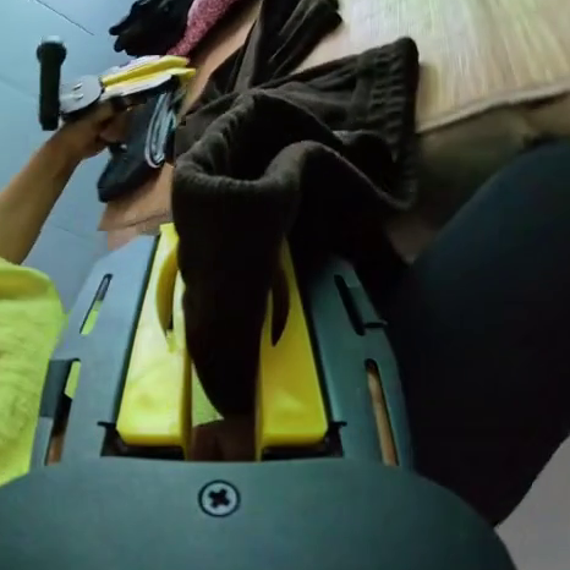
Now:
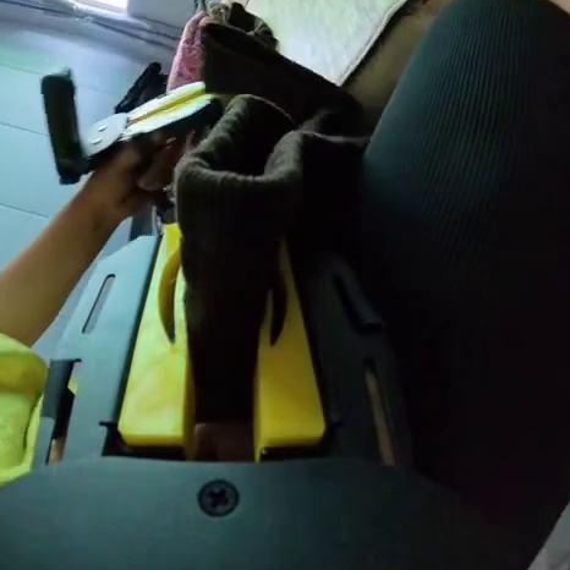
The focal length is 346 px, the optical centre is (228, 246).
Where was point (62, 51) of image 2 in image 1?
out of view
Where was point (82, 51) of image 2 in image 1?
out of view
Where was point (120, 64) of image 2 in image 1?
out of view
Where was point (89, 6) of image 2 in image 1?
out of view
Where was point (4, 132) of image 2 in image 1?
out of view
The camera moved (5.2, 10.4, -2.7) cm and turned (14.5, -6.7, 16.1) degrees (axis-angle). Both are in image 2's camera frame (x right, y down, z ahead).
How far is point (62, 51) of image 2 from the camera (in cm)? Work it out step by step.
In image 1: out of view, so can't triangulate
Estimated depth ~ 289.3 cm
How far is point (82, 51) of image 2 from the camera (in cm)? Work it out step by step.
In image 1: out of view, so can't triangulate
Estimated depth ~ 297.6 cm
